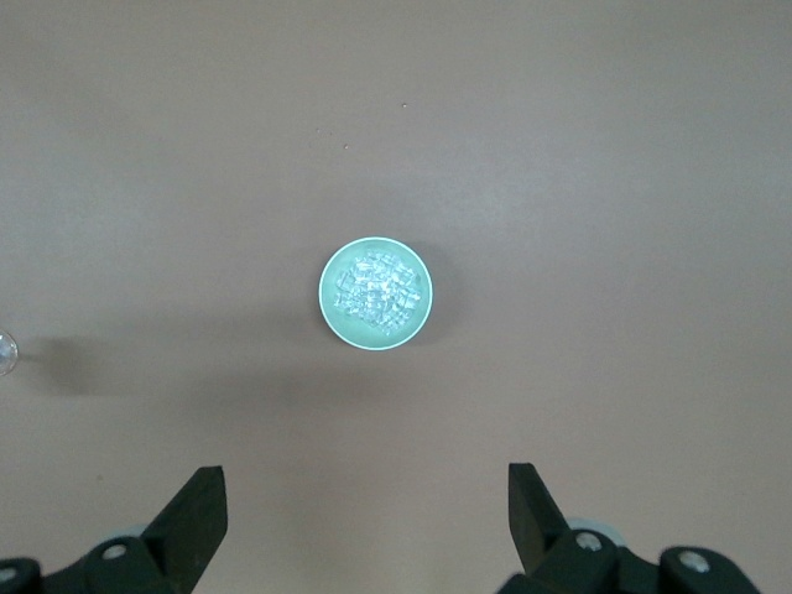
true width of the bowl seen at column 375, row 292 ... 13.7 cm
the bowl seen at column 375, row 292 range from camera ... 59.7 cm
